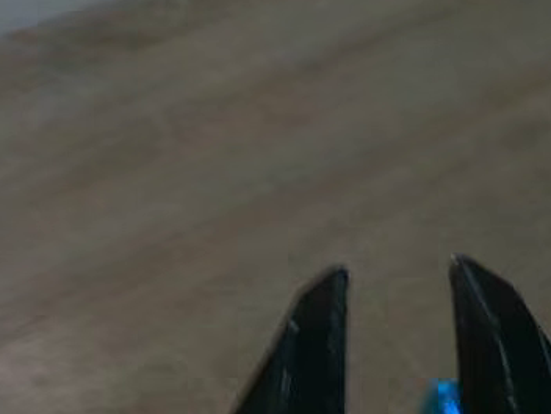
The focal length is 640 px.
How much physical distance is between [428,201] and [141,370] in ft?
0.482

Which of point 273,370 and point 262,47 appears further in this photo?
point 262,47

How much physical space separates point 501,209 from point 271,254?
108 mm

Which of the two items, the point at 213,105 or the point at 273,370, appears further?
the point at 213,105

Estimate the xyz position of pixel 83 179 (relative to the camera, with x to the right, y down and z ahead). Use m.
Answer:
(-0.098, -0.014, 0.340)

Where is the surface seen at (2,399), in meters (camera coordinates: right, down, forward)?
(-0.103, 0.073, 0.255)

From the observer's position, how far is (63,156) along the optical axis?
356 mm

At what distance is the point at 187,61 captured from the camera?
1.330ft

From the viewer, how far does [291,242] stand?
29.2 cm

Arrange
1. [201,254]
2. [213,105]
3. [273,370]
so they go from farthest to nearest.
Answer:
[213,105], [201,254], [273,370]

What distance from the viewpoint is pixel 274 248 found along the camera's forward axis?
29.0cm

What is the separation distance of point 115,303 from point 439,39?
0.815ft

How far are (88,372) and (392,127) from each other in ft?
0.623

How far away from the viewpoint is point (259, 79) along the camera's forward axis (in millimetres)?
383

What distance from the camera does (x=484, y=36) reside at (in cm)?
38.2

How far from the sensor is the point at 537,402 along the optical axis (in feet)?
0.229

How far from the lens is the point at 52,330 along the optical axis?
276 millimetres

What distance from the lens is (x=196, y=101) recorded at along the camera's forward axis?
376 mm

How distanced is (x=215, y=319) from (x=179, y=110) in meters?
0.148

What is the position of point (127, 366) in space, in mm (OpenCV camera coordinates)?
(-57, 63, 258)

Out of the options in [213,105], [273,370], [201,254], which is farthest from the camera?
[213,105]

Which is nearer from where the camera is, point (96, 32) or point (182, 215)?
point (182, 215)

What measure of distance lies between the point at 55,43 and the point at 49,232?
17.3 cm
